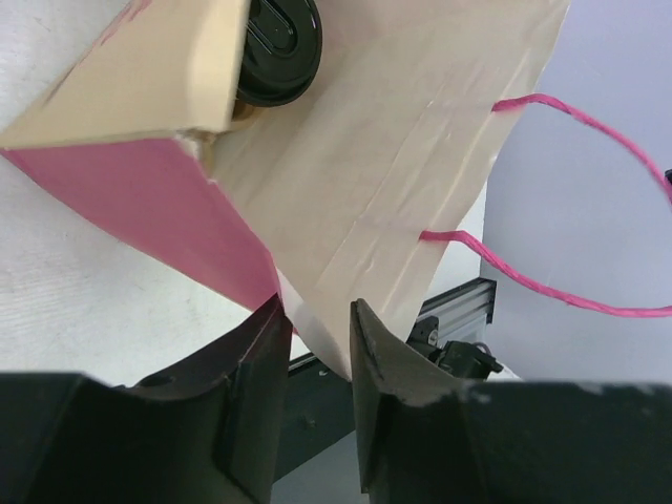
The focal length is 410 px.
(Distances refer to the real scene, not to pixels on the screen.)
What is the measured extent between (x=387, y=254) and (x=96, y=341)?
277mm

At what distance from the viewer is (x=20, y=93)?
27.1 centimetres

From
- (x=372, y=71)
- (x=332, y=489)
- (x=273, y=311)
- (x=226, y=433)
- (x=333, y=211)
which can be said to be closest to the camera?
(x=226, y=433)

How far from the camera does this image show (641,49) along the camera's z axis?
60.5cm

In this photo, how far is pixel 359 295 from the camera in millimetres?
174

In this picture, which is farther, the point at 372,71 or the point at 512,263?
the point at 512,263

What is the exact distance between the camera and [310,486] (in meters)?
0.553

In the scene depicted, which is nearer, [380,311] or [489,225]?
[380,311]

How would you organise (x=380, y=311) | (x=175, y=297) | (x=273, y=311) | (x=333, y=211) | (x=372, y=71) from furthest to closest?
(x=175, y=297)
(x=372, y=71)
(x=333, y=211)
(x=380, y=311)
(x=273, y=311)

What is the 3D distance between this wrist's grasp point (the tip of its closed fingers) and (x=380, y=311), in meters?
0.028

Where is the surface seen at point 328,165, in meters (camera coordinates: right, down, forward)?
(-0.003, -0.053, 0.241)

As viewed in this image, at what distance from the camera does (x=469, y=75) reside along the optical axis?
21.0 centimetres

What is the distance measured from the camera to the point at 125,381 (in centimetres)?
35.7

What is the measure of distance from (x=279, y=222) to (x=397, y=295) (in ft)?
0.332

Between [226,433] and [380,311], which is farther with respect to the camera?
[380,311]

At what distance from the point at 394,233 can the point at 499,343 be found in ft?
2.523

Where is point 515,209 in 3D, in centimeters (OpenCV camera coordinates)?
(34.3, -8.9, 77.9)

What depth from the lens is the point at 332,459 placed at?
0.578 m

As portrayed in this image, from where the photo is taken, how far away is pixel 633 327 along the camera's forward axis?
675 millimetres

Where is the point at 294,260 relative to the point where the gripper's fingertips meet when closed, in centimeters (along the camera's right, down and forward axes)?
(-1.5, -1.5, 6.2)

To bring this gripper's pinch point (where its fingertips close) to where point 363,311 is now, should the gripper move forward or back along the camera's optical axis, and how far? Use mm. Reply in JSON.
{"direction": "back", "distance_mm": 26}

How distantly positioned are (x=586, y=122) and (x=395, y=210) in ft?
2.067

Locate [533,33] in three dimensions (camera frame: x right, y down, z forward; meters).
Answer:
(0.098, -0.109, 0.200)

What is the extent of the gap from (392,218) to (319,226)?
0.043 meters

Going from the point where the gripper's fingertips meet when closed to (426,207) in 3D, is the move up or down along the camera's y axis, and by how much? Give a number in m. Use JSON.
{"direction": "up", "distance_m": 0.038}

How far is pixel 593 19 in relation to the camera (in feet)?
2.095

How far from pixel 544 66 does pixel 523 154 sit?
622mm
